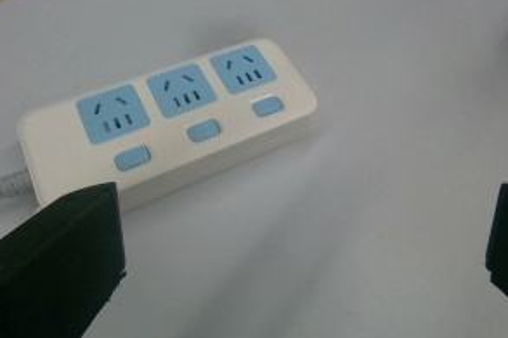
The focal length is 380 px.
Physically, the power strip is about 17 cm in length.
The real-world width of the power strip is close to 7 cm.
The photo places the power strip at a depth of 21 cm.
